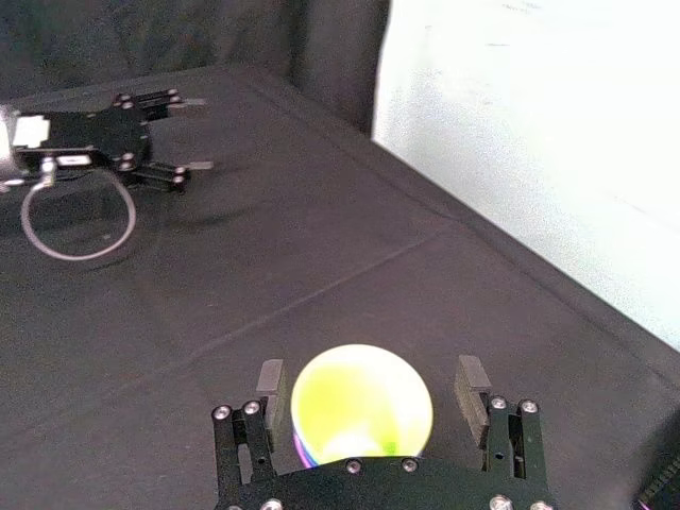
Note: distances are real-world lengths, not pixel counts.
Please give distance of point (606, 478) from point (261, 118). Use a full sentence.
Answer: The direct distance between point (606, 478) and point (261, 118) works out to 58.8 centimetres.
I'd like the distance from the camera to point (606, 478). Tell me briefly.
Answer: Along the camera's viewing axis, point (606, 478) is 27.1 centimetres out.
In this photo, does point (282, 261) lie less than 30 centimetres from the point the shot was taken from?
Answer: No.
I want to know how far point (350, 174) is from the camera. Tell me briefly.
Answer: The depth of point (350, 174) is 52.6 centimetres.
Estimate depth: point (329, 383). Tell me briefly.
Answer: The camera sees point (329, 383) at a depth of 21.4 centimetres.
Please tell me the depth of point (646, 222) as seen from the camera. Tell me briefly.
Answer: From the lens, point (646, 222) is about 56.9 centimetres away.
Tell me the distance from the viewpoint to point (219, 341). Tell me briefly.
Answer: Along the camera's viewing axis, point (219, 341) is 33.7 centimetres out.
